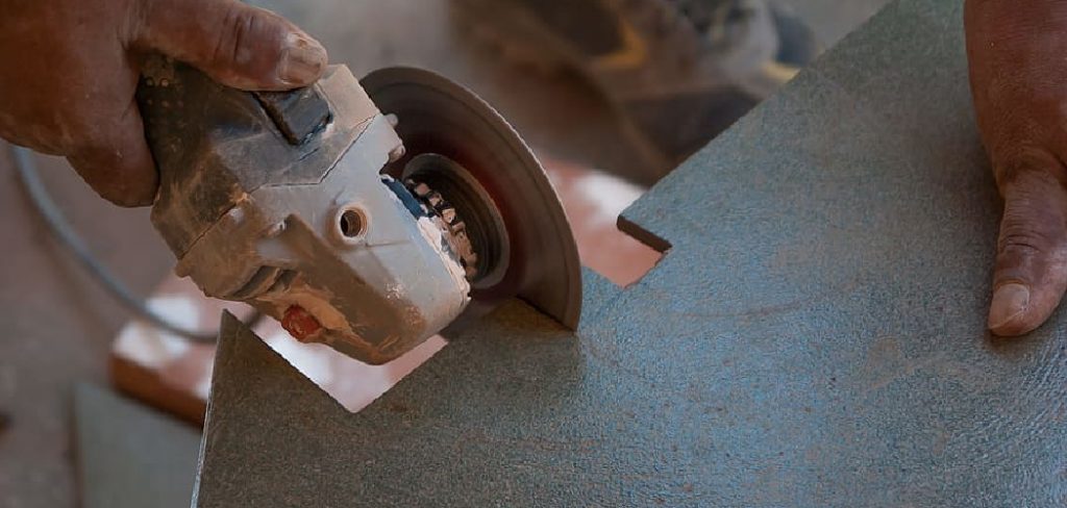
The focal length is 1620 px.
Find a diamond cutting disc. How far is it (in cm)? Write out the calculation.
Position in the image: (499, 180)
Edge pixels: (403, 67), (578, 316)
Apparent span = sqrt((578 - 403)^2 + (316 - 67)^2) = 304 px
Real span: about 11.0 cm
Distance from the camera = focal length * real span / apparent span = 1620 * 11.0 / 304 = 58.6 cm
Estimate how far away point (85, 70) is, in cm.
50.9
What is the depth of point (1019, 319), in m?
0.592
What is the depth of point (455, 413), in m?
0.572
